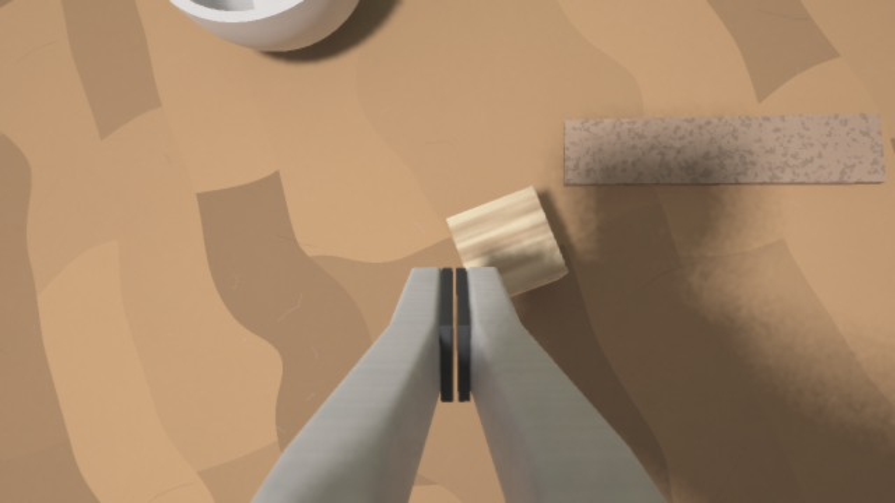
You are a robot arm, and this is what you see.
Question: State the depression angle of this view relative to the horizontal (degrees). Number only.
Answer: 79

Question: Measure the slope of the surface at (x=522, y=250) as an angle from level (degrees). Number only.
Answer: 0

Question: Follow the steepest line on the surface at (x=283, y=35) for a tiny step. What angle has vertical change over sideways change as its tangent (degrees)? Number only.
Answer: 82

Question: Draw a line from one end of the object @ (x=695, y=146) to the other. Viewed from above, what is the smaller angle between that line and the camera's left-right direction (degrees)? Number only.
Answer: 2

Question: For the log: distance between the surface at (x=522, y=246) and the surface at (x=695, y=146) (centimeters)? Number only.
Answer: 8.8

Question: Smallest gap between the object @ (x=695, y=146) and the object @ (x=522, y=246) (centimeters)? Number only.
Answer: 1.7

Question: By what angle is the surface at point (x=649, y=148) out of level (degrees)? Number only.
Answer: 0

